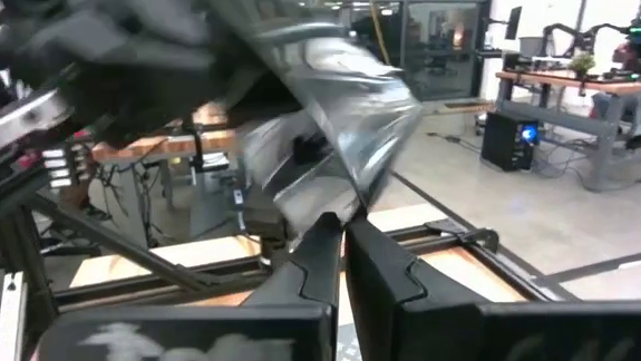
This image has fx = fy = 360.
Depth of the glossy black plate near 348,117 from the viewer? approx. 11.0 centimeters
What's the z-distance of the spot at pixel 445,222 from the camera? approx. 78.7 centimeters
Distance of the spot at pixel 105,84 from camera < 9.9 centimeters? no
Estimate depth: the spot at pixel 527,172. approx. 339.4 centimeters
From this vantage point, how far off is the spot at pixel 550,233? approx. 237.1 centimeters
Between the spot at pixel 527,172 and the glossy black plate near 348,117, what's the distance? approx. 380.9 centimeters
